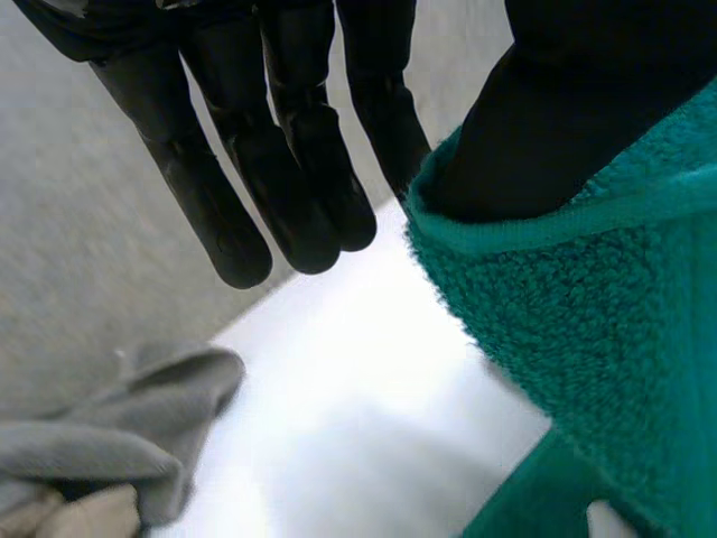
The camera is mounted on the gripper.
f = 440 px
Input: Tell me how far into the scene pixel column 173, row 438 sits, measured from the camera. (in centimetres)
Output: About 38.6 cm from the camera.
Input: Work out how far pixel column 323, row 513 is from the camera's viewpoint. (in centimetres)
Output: Maybe 25.8 cm.
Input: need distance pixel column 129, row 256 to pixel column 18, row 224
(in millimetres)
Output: My estimate is 123 mm.
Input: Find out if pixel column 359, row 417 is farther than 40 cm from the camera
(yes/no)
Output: No.
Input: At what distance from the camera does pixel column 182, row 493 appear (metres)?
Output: Approximately 0.321 m.
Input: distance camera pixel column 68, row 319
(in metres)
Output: Its depth is about 0.551 m.
